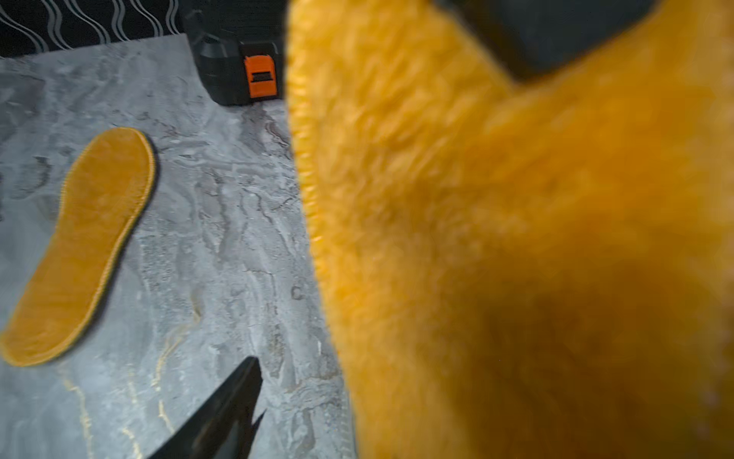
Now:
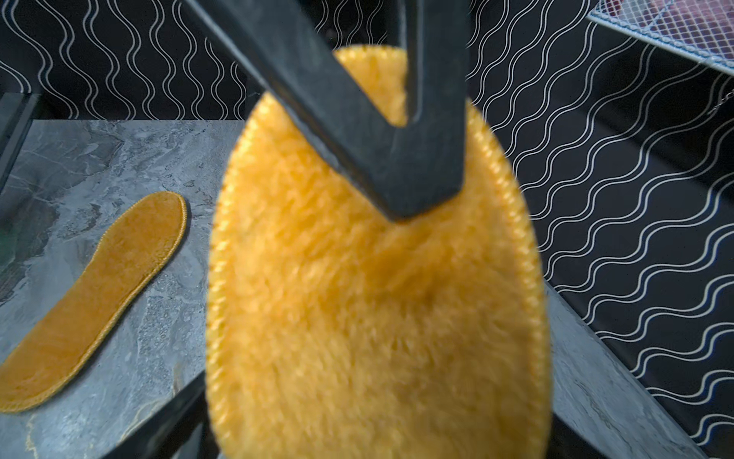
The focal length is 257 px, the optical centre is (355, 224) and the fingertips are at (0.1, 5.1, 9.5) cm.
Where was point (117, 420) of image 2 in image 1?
[149, 349]
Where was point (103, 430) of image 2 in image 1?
[139, 359]
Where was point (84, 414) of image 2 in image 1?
[114, 351]
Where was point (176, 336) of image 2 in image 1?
[182, 268]
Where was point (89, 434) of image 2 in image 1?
[126, 366]
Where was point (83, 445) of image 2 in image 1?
[124, 375]
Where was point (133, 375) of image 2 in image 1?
[151, 310]
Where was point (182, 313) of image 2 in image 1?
[181, 246]
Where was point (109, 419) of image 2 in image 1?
[141, 350]
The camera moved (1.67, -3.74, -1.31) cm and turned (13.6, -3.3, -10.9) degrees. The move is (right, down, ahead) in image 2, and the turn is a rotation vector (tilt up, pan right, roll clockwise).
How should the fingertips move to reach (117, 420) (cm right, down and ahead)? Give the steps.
Same point in image 1: (149, 349)
Lens distortion: small, but non-square pixels can throw off triangulation
Estimated depth ≈ 20.7 cm
Right of the camera ≈ -19.2 cm
Down from the camera ≈ 14.8 cm
Offset = (right, down, depth) - fingertips = (-19.2, 14.8, 20.7) - (0.1, 5.1, 9.5) = (-19.3, 9.7, 11.2) cm
Between the fingers? no
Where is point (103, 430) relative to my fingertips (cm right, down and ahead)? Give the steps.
Same point in image 1: (139, 359)
Lens distortion: small, but non-square pixels can throw off triangulation
Estimated depth ≈ 20.2 cm
Right of the camera ≈ -19.8 cm
Down from the camera ≈ 15.1 cm
Offset = (right, down, depth) - fingertips = (-19.8, 15.1, 20.2) - (0.1, 5.1, 9.5) = (-19.9, 10.0, 10.7) cm
Between the fingers? no
